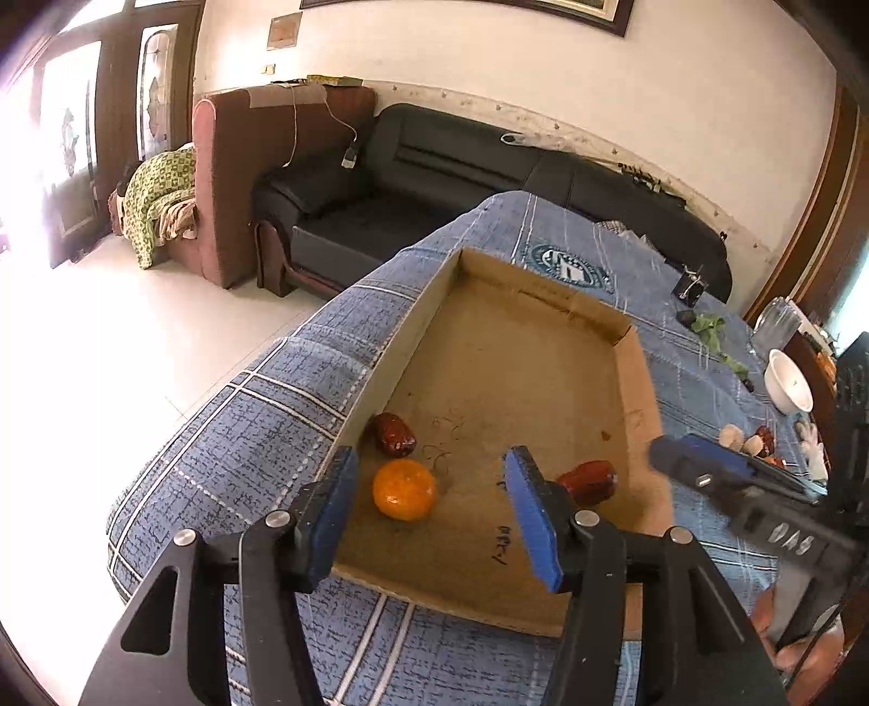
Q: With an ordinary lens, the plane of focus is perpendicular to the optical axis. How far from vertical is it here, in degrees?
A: 43
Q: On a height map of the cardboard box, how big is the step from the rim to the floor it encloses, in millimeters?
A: 28
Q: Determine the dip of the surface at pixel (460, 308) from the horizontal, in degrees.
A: 1
